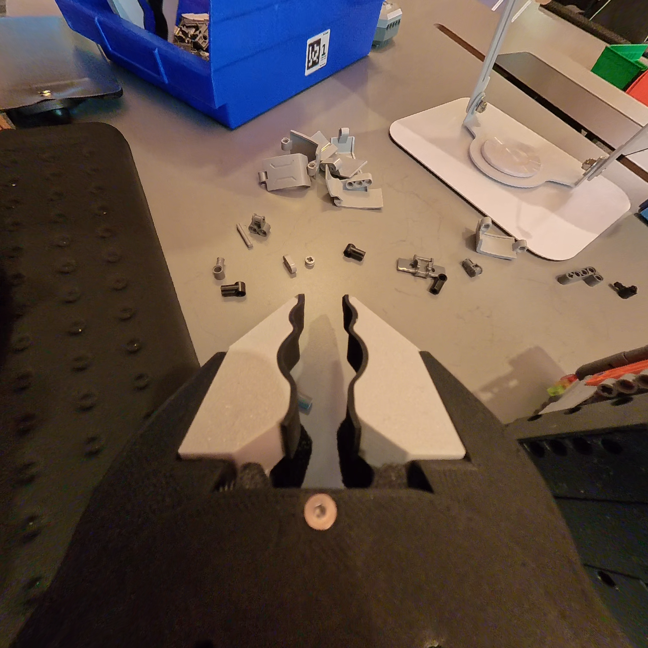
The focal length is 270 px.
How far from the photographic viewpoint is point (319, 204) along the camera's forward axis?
0.239m

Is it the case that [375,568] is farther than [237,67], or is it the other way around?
[237,67]

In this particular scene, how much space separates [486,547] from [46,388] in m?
0.184

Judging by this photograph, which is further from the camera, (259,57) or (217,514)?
(259,57)

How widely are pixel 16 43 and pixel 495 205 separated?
493mm

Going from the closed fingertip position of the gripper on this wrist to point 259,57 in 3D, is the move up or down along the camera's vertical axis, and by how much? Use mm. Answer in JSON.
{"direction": "up", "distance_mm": 221}

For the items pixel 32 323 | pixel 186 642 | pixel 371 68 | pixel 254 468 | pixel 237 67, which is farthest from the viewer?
pixel 371 68

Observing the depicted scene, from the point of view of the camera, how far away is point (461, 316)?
20.2 cm

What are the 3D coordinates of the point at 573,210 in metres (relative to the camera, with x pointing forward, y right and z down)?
(0.267, 0.245, -0.112)

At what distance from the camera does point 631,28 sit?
167.1 centimetres

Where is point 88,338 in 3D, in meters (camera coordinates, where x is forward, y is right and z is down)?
(0.146, -0.126, 0.008)

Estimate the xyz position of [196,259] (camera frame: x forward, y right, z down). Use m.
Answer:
(0.199, -0.093, -0.047)

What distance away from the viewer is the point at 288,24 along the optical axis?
0.244 m

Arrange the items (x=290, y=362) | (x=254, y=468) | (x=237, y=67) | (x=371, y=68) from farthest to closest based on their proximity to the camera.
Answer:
1. (x=371, y=68)
2. (x=237, y=67)
3. (x=290, y=362)
4. (x=254, y=468)

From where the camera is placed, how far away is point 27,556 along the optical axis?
10.5 centimetres

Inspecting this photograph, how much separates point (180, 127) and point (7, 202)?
0.513 ft

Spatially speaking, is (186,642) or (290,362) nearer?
(186,642)

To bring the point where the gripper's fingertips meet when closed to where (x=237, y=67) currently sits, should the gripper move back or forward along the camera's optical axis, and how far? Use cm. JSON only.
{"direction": "forward", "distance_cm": 7.7}

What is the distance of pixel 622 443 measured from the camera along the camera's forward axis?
3.19 inches

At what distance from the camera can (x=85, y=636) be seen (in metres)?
0.037

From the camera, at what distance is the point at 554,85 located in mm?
397

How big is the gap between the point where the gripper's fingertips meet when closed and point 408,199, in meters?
0.163

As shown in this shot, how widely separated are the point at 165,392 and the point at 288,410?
99 mm

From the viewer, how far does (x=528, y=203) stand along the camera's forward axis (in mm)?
264

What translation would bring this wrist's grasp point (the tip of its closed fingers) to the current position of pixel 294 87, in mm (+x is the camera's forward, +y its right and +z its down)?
(147, -33, -245)

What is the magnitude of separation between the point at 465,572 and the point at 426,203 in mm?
270

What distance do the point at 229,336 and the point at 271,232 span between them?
3.72 inches
